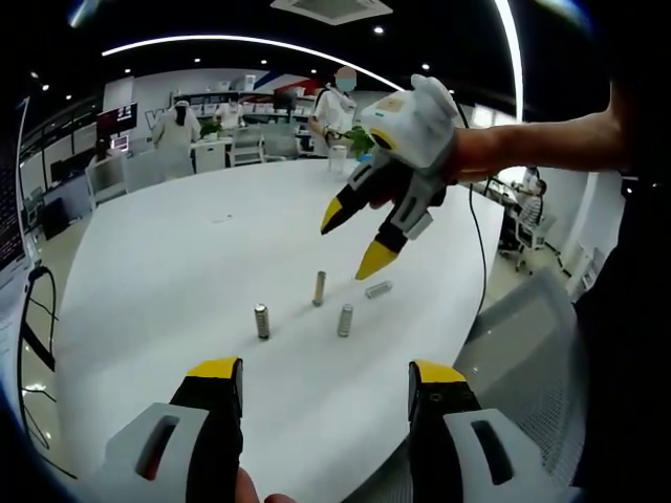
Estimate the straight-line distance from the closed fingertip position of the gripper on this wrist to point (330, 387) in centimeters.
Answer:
13.8

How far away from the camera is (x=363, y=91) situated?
198.89 inches

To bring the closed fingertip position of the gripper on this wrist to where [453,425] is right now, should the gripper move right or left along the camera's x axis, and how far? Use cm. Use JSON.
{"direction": "right", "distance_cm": 3.8}

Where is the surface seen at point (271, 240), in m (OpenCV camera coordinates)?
(-0.126, -0.045, 0.462)

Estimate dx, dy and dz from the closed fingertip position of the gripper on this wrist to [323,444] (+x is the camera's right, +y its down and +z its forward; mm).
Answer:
(-10, 125, 50)

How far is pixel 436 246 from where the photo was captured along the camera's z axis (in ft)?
1.783

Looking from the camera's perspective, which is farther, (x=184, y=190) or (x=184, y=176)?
(x=184, y=176)

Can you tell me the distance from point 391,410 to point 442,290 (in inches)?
10.56

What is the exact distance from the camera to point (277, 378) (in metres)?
0.223

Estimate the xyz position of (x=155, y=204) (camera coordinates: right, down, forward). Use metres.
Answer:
(-0.604, -0.197, 0.576)

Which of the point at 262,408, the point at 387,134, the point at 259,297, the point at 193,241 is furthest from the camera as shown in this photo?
the point at 193,241

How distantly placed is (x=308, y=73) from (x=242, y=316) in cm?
668.3

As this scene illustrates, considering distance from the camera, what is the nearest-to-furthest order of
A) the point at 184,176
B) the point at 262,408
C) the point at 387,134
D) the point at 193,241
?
the point at 387,134 < the point at 262,408 < the point at 193,241 < the point at 184,176

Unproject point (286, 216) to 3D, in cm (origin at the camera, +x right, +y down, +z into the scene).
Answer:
(-11.5, -12.0, 57.4)

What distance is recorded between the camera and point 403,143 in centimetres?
15.1

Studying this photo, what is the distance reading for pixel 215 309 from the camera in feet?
0.951

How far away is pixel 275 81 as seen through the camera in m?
4.241

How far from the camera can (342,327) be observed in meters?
0.294

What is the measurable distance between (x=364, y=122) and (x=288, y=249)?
31.5cm

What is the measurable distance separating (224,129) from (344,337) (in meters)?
3.899

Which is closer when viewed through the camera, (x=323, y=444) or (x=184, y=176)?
(x=323, y=444)

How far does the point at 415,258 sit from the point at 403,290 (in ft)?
0.433

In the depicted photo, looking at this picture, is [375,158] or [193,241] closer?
[375,158]

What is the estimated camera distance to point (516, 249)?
2.337 m

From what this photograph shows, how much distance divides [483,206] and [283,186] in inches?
47.85

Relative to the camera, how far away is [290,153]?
222.8 cm

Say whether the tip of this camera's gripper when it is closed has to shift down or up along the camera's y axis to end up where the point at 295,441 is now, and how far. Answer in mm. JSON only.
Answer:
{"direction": "down", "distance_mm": 121}
